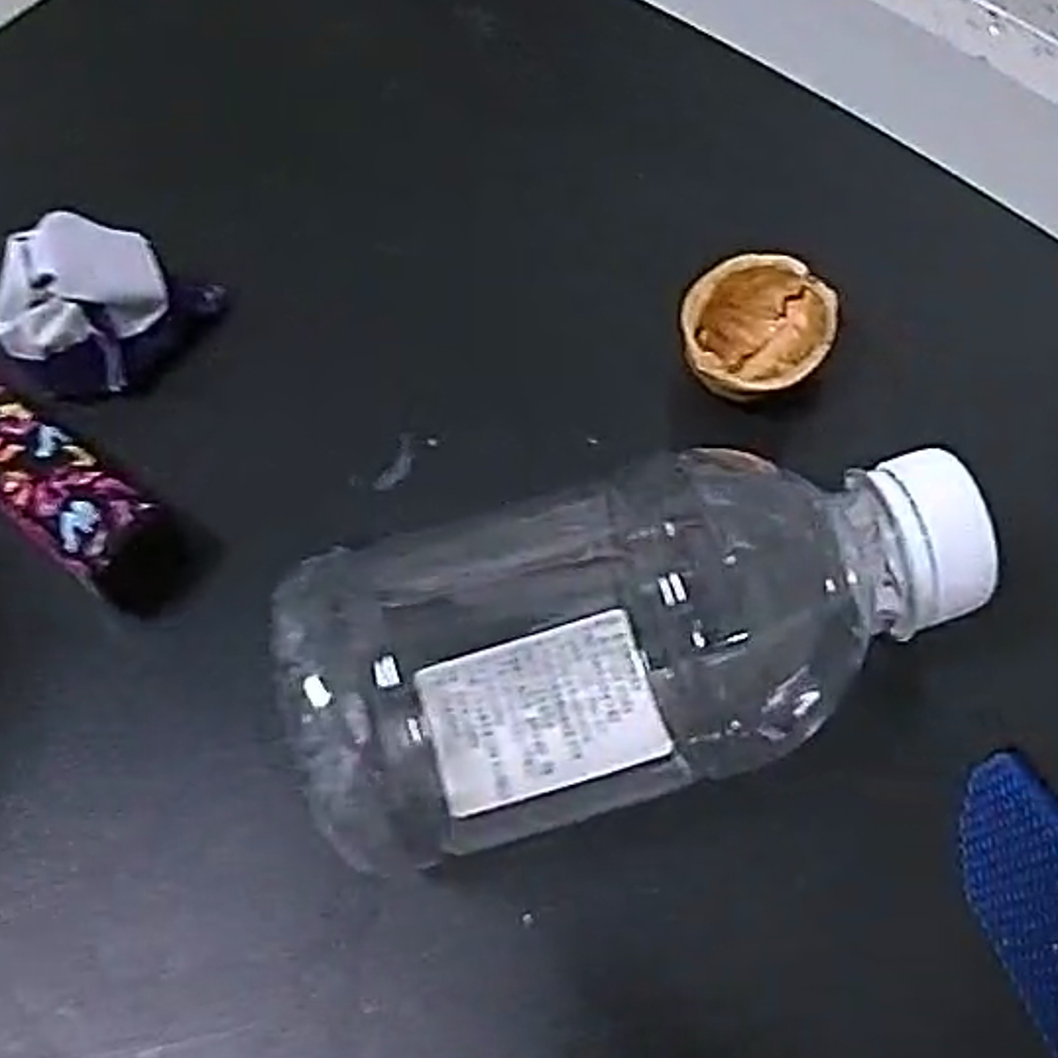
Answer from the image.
Which image direction, right or left, takes a centred tool away from the walnut shell?
[a] left
[b] right
a
To hold on to the walnut shell for as long as possible while panning, which way should the camera go, right or left?
[a] left
[b] right
b
